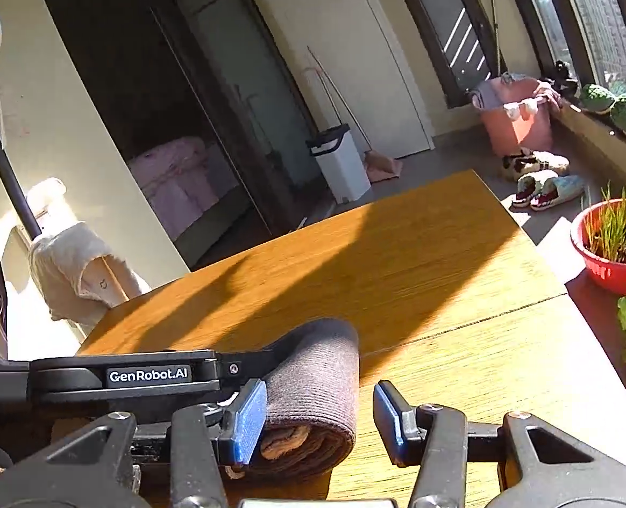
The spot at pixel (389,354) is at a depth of 26 cm.
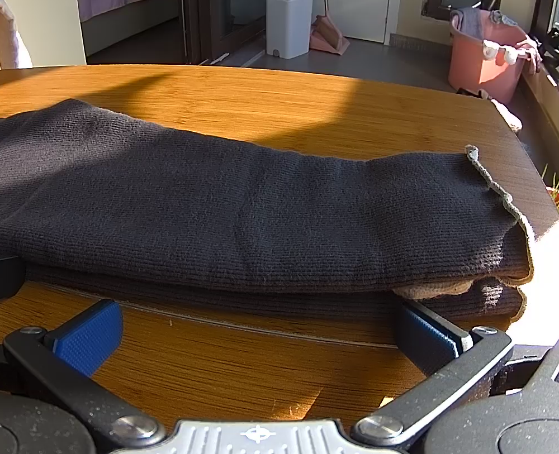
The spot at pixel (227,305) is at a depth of 17 cm.
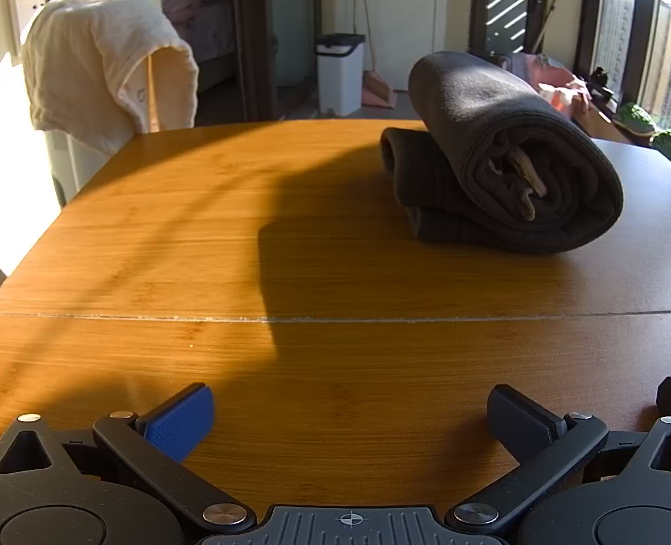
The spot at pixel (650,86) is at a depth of 138 cm.
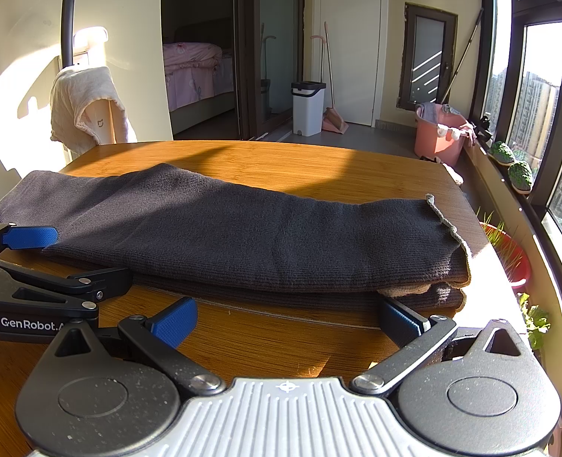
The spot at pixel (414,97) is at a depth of 205 cm.
